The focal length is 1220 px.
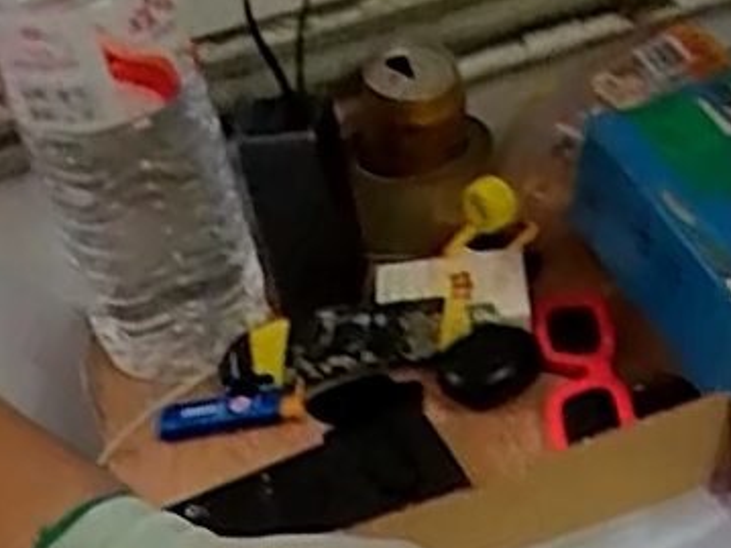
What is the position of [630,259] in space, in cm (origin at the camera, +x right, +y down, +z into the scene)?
(13.5, -0.7, 61.5)

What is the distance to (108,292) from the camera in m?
0.688

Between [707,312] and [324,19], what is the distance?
30.8 centimetres

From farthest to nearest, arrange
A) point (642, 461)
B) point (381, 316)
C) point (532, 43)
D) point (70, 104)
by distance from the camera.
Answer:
point (532, 43) > point (381, 316) > point (70, 104) > point (642, 461)

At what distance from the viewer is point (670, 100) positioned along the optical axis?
2.008 feet

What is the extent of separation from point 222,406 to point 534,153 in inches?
9.93

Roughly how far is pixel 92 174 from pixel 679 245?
301mm

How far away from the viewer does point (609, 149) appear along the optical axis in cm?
58.4

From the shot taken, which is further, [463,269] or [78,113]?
[463,269]

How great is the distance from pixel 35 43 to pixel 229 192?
0.522ft

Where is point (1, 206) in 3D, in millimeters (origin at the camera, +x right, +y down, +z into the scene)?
(-233, -43, 801)

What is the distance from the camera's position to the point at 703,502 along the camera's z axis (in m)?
0.558

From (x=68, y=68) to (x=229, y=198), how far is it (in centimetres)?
14.6

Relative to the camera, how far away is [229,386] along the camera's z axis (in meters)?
0.699

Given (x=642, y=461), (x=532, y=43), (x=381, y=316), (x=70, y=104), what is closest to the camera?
(x=642, y=461)

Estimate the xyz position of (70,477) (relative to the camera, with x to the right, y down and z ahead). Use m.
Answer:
(-0.092, 0.063, 0.392)

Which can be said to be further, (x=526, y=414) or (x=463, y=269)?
(x=463, y=269)

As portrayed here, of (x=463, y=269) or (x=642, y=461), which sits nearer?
(x=642, y=461)

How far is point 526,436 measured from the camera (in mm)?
633

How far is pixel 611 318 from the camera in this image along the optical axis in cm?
67.8

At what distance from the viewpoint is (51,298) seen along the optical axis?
31.45 inches

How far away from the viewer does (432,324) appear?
2.204 ft

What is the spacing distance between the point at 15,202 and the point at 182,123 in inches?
6.40
